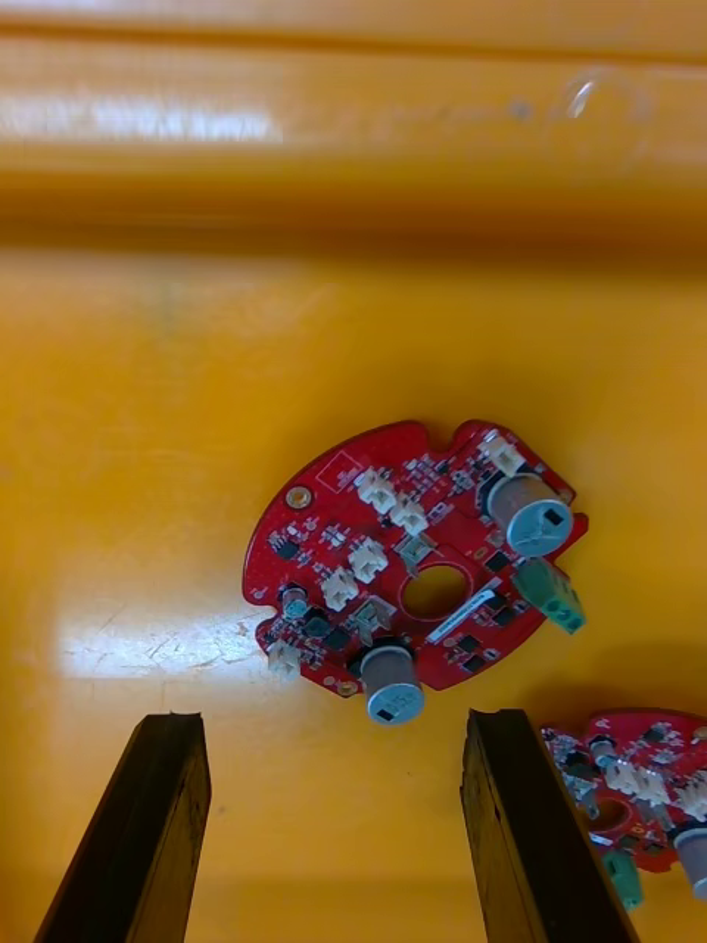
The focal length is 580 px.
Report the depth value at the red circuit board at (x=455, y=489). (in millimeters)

147 mm

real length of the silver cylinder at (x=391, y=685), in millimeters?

21 mm

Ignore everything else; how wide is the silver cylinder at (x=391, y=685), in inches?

0.6 in

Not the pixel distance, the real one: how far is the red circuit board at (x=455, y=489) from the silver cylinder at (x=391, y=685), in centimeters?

5.6 cm

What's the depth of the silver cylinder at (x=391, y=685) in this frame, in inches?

6.1 in

